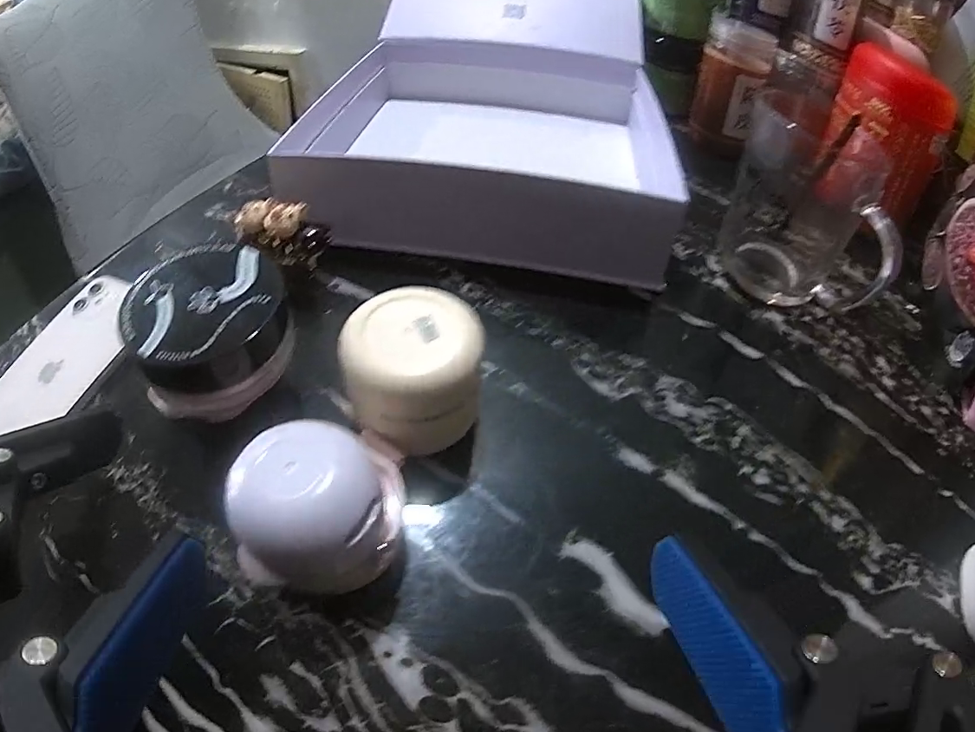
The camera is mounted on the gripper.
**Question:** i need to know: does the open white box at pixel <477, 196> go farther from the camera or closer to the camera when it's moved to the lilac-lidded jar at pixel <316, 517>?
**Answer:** closer

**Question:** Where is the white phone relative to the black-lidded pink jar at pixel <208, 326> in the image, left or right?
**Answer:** left

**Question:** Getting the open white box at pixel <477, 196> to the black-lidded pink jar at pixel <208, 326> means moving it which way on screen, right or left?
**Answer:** left

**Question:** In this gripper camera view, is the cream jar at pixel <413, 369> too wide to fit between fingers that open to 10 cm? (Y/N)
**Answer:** N

